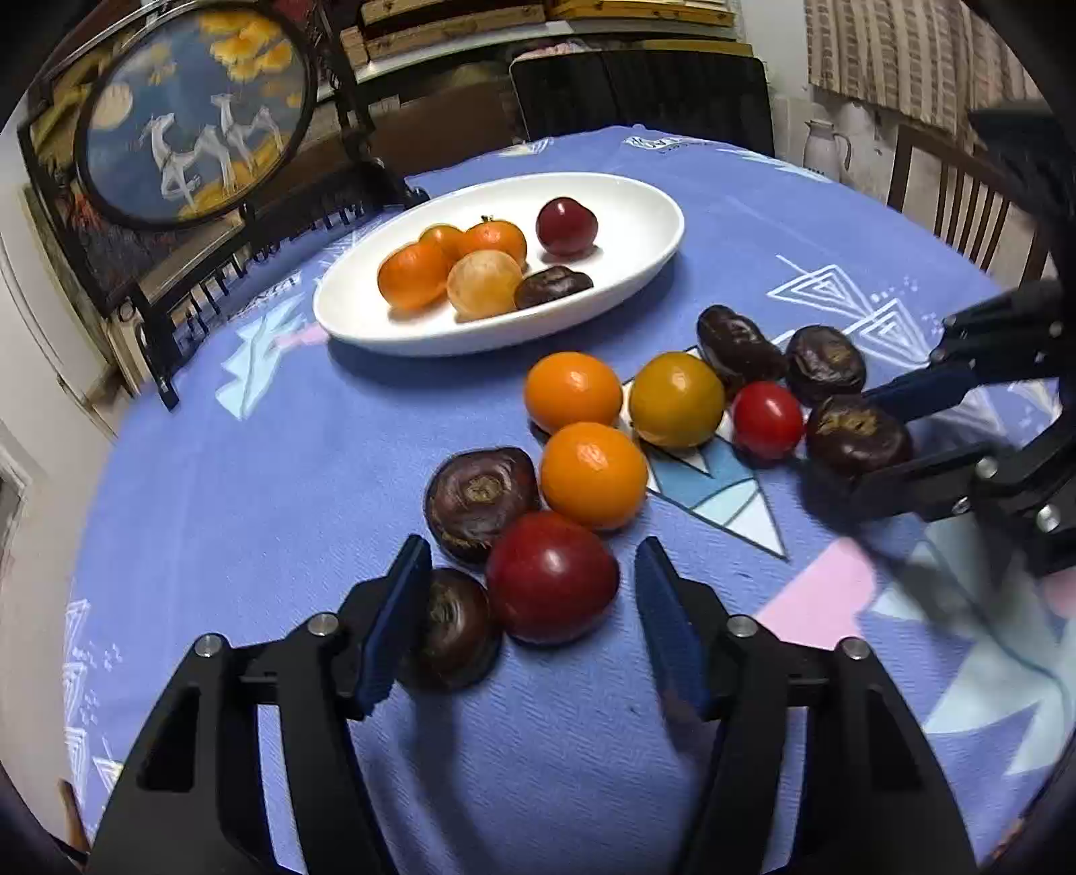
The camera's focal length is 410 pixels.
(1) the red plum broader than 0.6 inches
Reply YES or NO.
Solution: YES
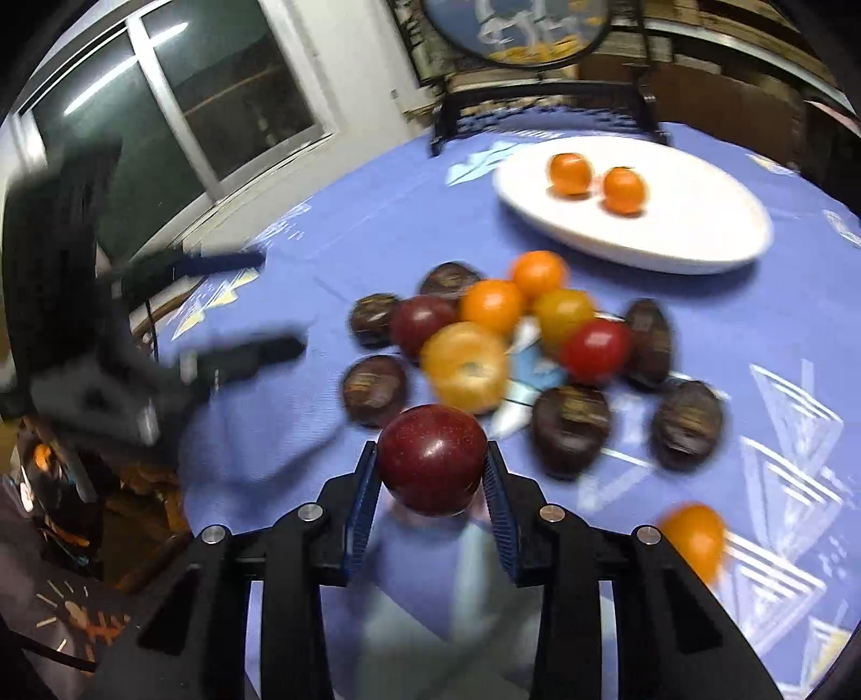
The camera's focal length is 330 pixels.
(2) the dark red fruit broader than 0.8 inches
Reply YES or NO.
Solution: YES
